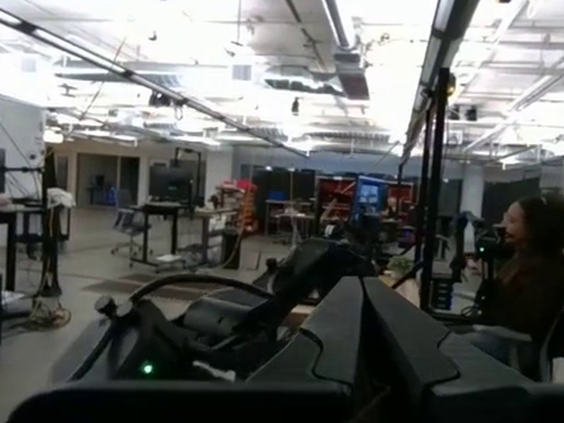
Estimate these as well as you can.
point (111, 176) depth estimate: 574 centimeters.
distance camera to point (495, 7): 325 centimeters.
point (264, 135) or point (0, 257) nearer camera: Point (0, 257).
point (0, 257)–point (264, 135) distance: 306 centimeters.
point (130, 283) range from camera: 483 centimeters.
